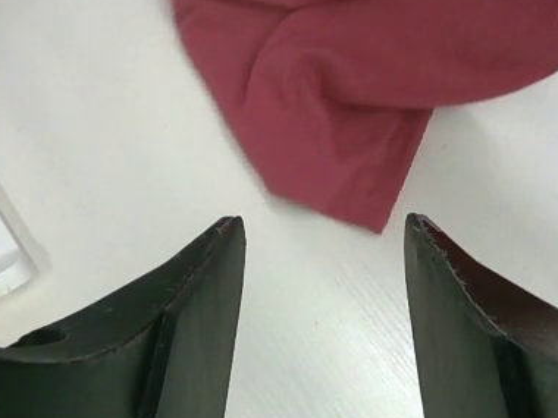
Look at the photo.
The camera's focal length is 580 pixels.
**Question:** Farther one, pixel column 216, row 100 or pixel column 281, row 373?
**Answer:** pixel column 216, row 100

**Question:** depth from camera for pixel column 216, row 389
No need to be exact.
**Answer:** 0.12 m

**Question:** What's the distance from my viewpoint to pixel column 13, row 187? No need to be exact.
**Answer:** 0.42 m

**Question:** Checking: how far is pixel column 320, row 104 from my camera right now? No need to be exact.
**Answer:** 0.44 m

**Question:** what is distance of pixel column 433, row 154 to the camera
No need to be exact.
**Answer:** 0.45 m

